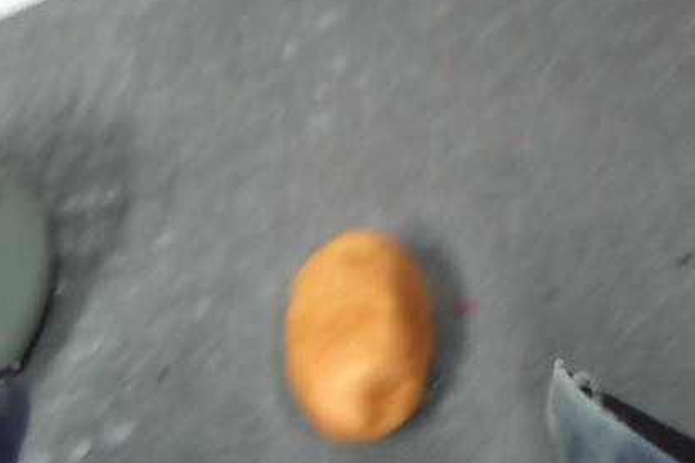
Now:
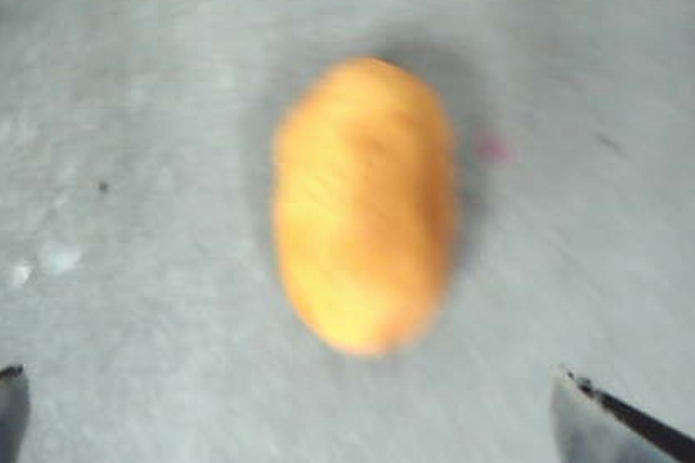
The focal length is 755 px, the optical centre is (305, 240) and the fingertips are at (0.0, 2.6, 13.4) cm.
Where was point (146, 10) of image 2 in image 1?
[218, 257]
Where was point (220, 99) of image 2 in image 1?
[262, 303]
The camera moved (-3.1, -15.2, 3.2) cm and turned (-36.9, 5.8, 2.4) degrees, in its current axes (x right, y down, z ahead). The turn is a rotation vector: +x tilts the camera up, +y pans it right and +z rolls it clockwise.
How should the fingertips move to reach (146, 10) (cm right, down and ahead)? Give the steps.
Match in image 1: (218, 257)
Lens distortion: small
With the camera's turn undone = (218, 257) rotated by (36.9, -5.8, -2.4) degrees = (96, -300)
Parallax in y = -300 − 10 = -310 px
Pixels from centre = -300 − 240 = -540 px
Depth = (focal length × move down − pixels from centre × move ahead) / parallax = (755 × (-15.2) − (-540) × 3.2) / (-310) = (-11476 − (-1728)) / (-310) = -9748 / (-310) = 31.4 cm
Right of the camera = (x − centre x) × depth / focal length = (146 − 305) × 31.4 / 755 = -6.6 cm
Down from the camera = (y − centre y) × depth / focal length = (10 − 240) × 31.4 / 755 = -9.6 cm
From the fingertips = (right, down, depth) − fingertips = (-6.6, -9.6, 31.4) − (0.0, 2.6, 13.4) = (-6.6, -12.2, 18.0) cm
Between the fingers? no
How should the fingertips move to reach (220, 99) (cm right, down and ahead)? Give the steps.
Match in image 1: (262, 303)
Lens distortion: small
With the camera's turn undone = (262, 303) rotated by (36.9, -5.8, -2.4) degrees = (158, -233)
Parallax in y = -233 − 99 = -332 px
Pixels from centre = -233 − 240 = -473 px
Depth = (focal length × move down − pixels from centre × move ahead) / parallax = (755 × (-15.2) − (-473) × 3.2) / (-332) = (-11476 − (-1513.6)) / (-332) = -9962.4 / (-332) = 30.0 cm
Right of the camera = (x − centre x) × depth / focal length = (220 − 305) × 30.0 / 755 = -3.4 cm
Down from the camera = (y − centre y) × depth / focal length = (99 − 240) × 30.0 / 755 = -5.6 cm
From the fingertips = (right, down, depth) − fingertips = (-3.4, -5.6, 30.0) − (0.0, 2.6, 13.4) = (-3.4, -8.2, 16.6) cm
Between the fingers? no
